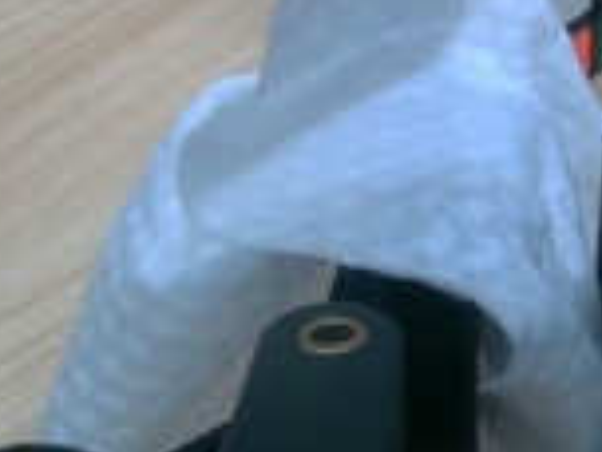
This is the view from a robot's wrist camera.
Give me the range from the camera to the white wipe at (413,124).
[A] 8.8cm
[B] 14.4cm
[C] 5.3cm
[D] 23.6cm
[A] 8.8cm
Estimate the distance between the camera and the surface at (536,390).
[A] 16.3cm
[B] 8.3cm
[B] 8.3cm
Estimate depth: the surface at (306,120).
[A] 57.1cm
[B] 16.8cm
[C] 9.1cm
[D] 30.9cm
[C] 9.1cm
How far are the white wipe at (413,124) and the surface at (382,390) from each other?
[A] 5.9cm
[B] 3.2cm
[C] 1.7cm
[B] 3.2cm
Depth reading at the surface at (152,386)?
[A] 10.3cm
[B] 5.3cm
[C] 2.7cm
[A] 10.3cm
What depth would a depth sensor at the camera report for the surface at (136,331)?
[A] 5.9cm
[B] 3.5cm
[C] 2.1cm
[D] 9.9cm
[D] 9.9cm
